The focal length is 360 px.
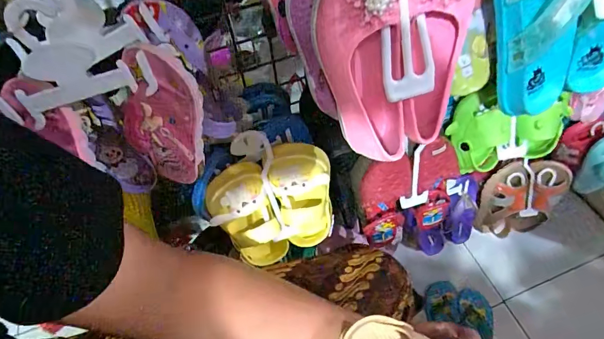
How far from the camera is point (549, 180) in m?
0.766

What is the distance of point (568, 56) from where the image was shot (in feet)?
1.102

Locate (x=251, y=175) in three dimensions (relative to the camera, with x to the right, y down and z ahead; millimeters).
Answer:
(-61, 8, 443)

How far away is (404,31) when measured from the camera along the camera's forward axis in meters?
0.265

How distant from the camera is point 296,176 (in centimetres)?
44.2

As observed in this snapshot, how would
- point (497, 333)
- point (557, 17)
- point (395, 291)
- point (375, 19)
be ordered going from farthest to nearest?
point (497, 333), point (395, 291), point (557, 17), point (375, 19)

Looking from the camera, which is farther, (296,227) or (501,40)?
(296,227)

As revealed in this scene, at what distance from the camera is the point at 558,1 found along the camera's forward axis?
290 millimetres

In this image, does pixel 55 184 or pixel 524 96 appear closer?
pixel 55 184

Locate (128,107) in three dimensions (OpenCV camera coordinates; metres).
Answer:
(-0.148, -0.053, 0.310)

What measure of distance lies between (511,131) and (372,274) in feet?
0.883

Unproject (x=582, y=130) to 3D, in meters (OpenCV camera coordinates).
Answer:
(0.626, -0.087, 0.814)

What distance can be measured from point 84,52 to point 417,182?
0.406 m

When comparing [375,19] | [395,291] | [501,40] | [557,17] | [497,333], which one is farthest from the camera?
[497,333]

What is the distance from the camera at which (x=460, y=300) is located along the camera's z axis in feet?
3.189

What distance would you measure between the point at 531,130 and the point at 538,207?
380 millimetres

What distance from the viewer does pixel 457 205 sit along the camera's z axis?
76.8 cm

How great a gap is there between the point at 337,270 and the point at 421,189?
0.164 m

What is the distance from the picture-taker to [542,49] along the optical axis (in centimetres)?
31.8

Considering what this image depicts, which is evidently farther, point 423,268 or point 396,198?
point 423,268

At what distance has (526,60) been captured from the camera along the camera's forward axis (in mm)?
326

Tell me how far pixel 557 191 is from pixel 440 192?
1.333ft

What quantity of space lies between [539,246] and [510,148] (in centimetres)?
61.2
